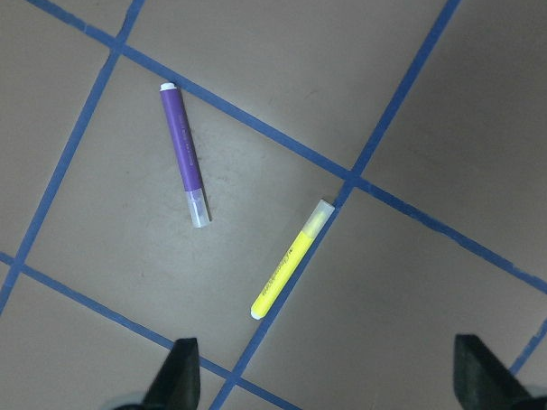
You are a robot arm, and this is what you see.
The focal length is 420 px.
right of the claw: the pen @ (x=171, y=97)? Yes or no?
no
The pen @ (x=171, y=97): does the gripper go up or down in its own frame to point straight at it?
Shift up.
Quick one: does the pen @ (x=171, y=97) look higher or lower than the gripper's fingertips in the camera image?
The pen @ (x=171, y=97) is higher in the camera image.
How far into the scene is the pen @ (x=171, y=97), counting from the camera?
Its depth is about 0.369 m.
